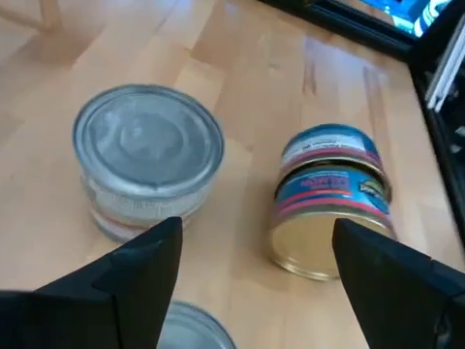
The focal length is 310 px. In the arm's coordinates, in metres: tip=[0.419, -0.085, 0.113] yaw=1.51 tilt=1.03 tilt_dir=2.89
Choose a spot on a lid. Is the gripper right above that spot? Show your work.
Lid: pixel (147, 135)
Spot straight below the gripper: (190, 315)
Offset right in the image ~ -0.046 m
Offset up in the image ~ 0.076 m
Image right, in the arm's axes = (cos(yaw), sin(yaw)) = (cos(1.51), sin(1.51)) = (0.061, 0.998)
Image up, in the arm's axes = (-sin(yaw), cos(yaw)) = (-0.998, 0.061)
Move = offset right * image right + offset up * image up = -0.046 * (0.061, 0.998) + 0.076 * (-0.998, 0.061) = (-0.079, -0.041) m
Goal = tip + move = (0.419, -0.085) + (-0.079, -0.041) = (0.340, -0.126) m
Length of the move = sqrt((-0.079)**2 + (-0.041)**2) = 0.089 m
Lined up (within 0.02 m)? 0.089 >= 0.02, so no
